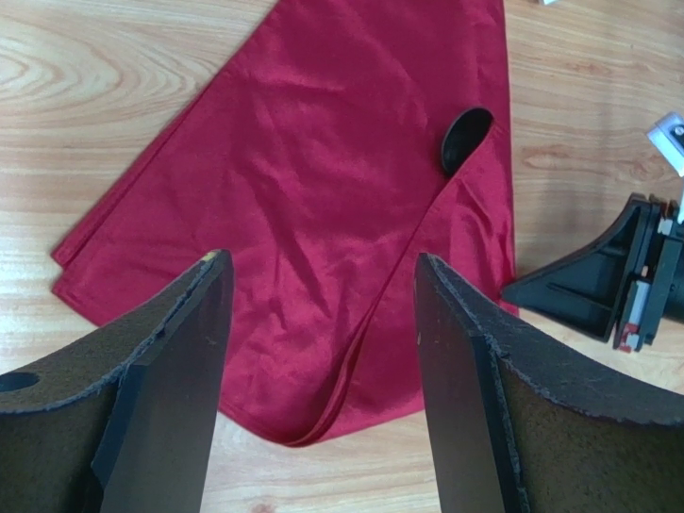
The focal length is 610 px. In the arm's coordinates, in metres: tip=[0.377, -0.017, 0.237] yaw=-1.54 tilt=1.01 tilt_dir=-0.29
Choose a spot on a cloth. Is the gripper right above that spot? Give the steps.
Cloth: at (290, 176)
Spot straight below the gripper: (151, 241)
Offset right in the picture ≈ 0.085 m
Offset up in the picture ≈ 0.041 m
Picture right, in the arm's axes = (cos(yaw), sin(yaw)) = (cos(-1.54), sin(-1.54)) = (0.031, -1.000)
Picture up, in the arm's axes = (-sin(yaw), cos(yaw)) = (1.000, 0.031)
Move = offset right * picture right + offset up * picture up = 0.085 * (0.031, -1.000) + 0.041 * (1.000, 0.031) = (0.044, -0.084) m
Goal = tip + move = (0.377, -0.017) + (0.044, -0.084) = (0.421, -0.101) m
Length of the move = sqrt(0.044^2 + (-0.084)^2) = 0.095 m
Lined up (within 0.02 m)? 0.095 >= 0.02, so no
